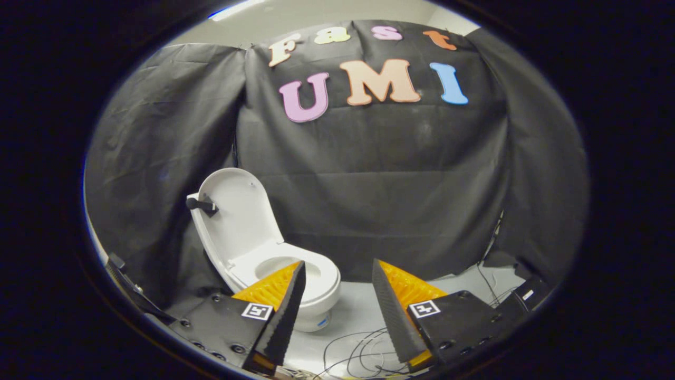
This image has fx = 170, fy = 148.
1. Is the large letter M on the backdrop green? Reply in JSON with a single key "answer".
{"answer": "no"}
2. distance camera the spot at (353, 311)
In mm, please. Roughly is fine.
Roughly 569 mm from the viewpoint.
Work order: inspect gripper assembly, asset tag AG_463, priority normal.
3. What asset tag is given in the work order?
AG_463
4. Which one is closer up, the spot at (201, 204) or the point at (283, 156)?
That's the spot at (201, 204).
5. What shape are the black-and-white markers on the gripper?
The markers are square.
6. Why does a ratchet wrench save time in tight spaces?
It lets you swing the handle back without lifting the tool off the fastener.
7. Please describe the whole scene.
A fisheye view shows a white toilet with its lid raised, standing in front of black cloth hung as a backdrop. Colourful letters spelling "Fast UMI" are fixed along the top, and loose cables lie on the floor. Two gripper fingers with orange and black parts reach in from the bottom of the view.
